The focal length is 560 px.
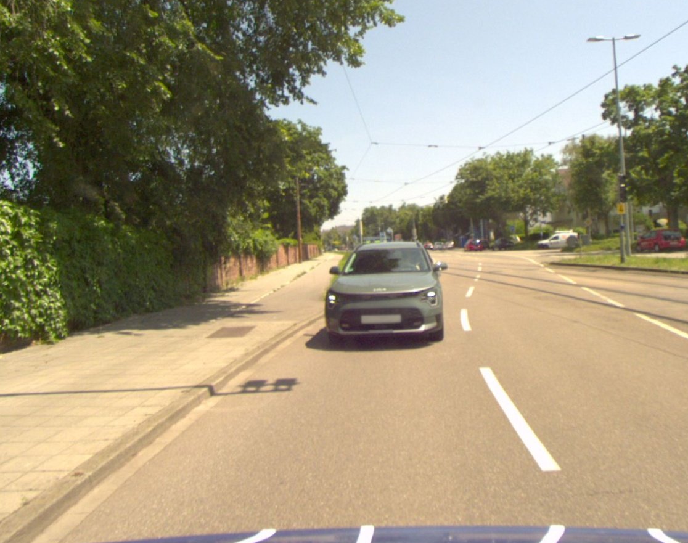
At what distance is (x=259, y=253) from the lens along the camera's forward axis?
31109 mm

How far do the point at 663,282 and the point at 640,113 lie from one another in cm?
2640

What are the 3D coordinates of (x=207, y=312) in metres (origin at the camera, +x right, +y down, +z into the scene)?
(-3.47, 1.02, 14.66)

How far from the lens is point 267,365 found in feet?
26.7

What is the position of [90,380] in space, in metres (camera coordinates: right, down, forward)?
(-3.18, 1.36, 7.32)

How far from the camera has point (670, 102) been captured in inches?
1434

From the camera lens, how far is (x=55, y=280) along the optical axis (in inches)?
384

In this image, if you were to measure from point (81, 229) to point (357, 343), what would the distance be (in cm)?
608

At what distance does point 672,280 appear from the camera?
1672 cm

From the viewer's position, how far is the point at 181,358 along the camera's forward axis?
337 inches

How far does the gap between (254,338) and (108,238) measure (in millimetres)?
4253

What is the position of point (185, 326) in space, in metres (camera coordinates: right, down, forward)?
(-3.23, 1.13, 11.82)

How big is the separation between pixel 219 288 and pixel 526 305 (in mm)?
12798

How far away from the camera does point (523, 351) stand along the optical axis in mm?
8138

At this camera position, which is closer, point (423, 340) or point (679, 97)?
point (423, 340)

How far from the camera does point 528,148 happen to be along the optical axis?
217 ft

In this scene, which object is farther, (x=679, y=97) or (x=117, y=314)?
(x=679, y=97)

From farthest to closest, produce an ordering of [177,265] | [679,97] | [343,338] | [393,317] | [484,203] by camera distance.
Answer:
1. [484,203]
2. [679,97]
3. [177,265]
4. [393,317]
5. [343,338]

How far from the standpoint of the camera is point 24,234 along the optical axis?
8.87m

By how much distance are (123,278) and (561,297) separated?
10845 mm

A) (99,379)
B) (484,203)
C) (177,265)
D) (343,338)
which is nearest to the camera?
(99,379)

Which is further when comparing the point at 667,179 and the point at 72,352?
the point at 667,179

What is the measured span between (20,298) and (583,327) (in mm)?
9245
